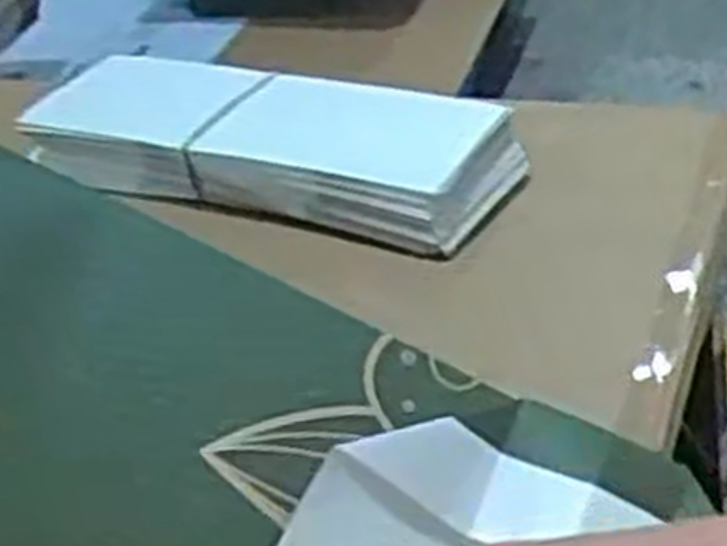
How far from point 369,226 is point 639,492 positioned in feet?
0.930

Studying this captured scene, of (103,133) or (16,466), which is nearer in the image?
(16,466)

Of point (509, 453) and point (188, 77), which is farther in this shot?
point (188, 77)

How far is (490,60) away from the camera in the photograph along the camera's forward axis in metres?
2.454

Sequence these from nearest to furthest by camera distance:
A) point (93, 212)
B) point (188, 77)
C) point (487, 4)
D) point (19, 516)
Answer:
1. point (19, 516)
2. point (93, 212)
3. point (188, 77)
4. point (487, 4)

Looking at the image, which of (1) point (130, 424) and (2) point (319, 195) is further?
(2) point (319, 195)

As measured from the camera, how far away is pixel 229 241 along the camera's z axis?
750 millimetres

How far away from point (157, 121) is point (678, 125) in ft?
0.955

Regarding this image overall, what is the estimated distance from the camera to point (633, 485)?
43.3 cm

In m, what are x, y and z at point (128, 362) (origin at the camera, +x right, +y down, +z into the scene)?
(-0.073, 0.028, 0.426)

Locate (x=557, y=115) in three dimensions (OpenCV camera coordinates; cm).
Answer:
(11.2, -9.1, 77.8)

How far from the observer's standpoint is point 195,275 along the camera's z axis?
0.444 metres

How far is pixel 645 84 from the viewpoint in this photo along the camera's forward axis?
244.1 cm

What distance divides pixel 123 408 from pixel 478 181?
0.312m

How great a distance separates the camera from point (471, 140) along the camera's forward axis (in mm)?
707

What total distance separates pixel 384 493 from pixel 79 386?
0.100 metres

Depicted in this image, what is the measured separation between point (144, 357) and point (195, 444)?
3.2 centimetres

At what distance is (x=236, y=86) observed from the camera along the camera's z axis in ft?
2.531

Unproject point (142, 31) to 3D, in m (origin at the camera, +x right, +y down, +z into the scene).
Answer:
(-0.373, -0.408, 2.305)

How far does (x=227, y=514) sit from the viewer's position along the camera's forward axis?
0.414 meters

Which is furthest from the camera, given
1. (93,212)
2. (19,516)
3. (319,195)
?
(319,195)

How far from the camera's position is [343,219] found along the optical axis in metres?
0.696

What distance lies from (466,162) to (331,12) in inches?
63.47
